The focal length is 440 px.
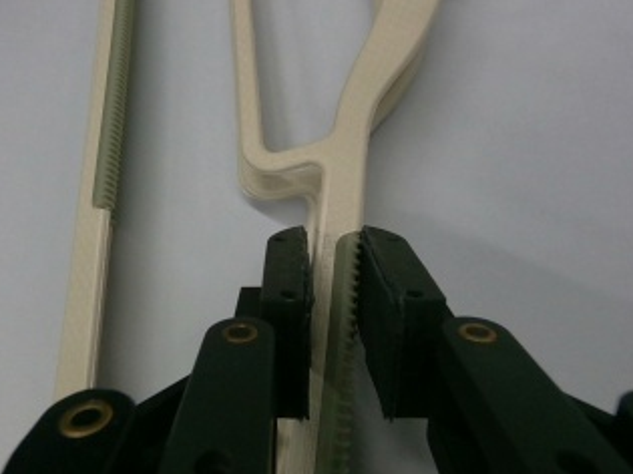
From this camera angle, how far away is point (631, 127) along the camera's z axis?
125 millimetres

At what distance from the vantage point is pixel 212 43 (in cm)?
17.2

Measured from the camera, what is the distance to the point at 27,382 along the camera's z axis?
0.132m

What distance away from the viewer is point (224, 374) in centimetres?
6.1

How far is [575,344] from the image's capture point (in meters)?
0.107

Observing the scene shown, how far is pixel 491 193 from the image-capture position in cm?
12.6

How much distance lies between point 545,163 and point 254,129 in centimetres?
8.4

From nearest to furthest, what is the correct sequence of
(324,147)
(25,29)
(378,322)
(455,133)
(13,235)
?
(378,322) → (324,147) → (455,133) → (13,235) → (25,29)

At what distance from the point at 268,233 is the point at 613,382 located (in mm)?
92

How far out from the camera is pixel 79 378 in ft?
0.356

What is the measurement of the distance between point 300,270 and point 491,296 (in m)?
0.057

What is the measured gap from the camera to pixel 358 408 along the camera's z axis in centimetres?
9.3

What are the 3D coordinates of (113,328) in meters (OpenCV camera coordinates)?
(-0.060, 0.027, 0.125)

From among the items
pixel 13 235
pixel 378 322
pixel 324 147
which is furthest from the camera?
pixel 13 235

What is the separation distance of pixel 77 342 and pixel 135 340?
0.054 ft

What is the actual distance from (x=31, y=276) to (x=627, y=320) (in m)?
0.180

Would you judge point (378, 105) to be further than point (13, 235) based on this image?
No

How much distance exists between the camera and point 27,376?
133mm

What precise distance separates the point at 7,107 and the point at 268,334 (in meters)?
0.187

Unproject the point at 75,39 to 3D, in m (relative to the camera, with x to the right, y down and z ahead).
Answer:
(-0.110, -0.090, 0.192)

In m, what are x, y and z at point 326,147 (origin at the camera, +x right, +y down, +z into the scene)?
(0.002, -0.023, 0.111)
